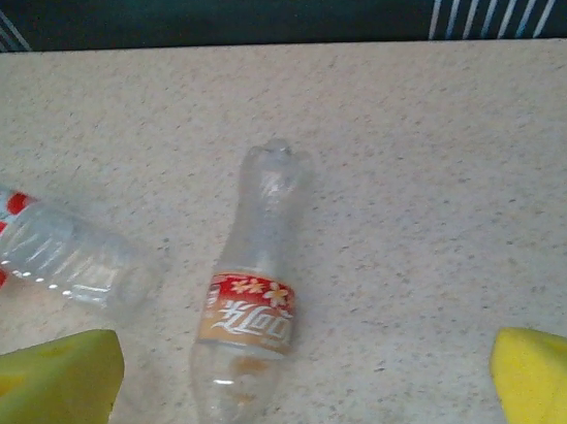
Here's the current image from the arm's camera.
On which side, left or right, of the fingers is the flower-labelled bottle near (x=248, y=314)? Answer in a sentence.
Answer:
In the photo, the flower-labelled bottle near (x=248, y=314) is found to the left of the gripper.
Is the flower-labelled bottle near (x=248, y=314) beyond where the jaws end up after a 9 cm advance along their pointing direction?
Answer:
Yes
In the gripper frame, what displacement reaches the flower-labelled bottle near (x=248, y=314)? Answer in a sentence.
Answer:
You'd move 3.4 cm to the left, 10.6 cm down and 12.8 cm forward.
